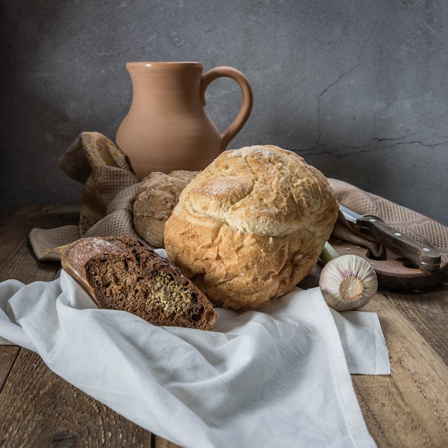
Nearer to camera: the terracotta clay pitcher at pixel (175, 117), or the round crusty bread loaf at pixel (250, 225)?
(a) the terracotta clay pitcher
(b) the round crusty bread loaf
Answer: b
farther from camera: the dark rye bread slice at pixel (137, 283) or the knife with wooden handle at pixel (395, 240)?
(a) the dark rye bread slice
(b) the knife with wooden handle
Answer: b
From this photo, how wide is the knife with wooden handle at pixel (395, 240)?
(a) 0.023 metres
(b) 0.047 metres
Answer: a
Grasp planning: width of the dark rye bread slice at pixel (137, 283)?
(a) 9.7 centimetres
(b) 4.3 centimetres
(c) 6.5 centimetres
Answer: c
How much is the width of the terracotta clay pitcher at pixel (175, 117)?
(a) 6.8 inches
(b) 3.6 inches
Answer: a
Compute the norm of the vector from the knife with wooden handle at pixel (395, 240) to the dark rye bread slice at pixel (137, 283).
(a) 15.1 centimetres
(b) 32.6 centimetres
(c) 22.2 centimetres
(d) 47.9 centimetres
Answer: b
